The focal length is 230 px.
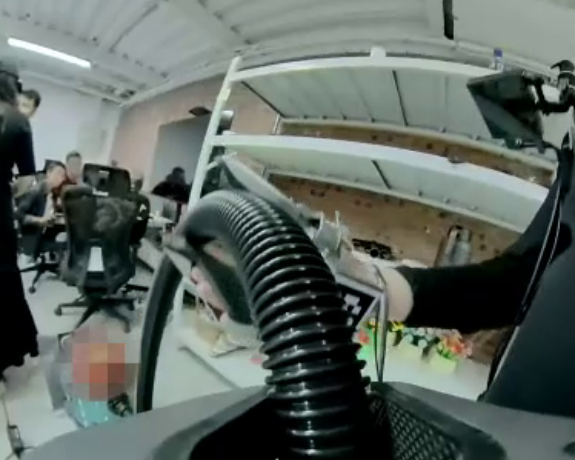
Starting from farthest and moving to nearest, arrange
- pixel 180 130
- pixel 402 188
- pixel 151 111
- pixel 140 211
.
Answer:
pixel 151 111 > pixel 180 130 > pixel 140 211 > pixel 402 188

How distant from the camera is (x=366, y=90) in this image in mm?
1180

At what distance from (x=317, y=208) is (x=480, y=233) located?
1132mm

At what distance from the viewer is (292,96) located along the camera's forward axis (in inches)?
60.42

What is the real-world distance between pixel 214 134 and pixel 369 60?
38.91 inches

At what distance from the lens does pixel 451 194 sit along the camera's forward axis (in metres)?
1.054

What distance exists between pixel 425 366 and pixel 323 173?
1324 mm

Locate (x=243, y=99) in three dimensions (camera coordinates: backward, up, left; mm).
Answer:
(-2379, 1380, 483)

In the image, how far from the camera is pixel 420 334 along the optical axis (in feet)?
3.069

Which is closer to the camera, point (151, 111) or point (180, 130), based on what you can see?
point (180, 130)

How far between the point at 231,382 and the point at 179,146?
200.7cm

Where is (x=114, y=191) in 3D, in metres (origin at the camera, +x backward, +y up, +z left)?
(-1.401, 0.279, 1.131)

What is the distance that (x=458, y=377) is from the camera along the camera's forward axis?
0.794 meters

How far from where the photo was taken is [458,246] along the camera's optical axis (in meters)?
0.758

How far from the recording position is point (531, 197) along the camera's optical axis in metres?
0.540

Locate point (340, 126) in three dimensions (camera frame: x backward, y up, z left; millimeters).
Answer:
(-1706, 794, -382)

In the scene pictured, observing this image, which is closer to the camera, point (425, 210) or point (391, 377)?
point (391, 377)

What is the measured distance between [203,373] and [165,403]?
36.8cm

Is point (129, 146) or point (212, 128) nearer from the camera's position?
point (212, 128)

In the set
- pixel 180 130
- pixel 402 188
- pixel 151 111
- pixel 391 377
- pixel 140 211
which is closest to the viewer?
pixel 391 377

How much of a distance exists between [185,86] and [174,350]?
11.147 ft

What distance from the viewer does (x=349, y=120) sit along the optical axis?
5.316 ft

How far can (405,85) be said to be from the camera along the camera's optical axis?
1.006 m
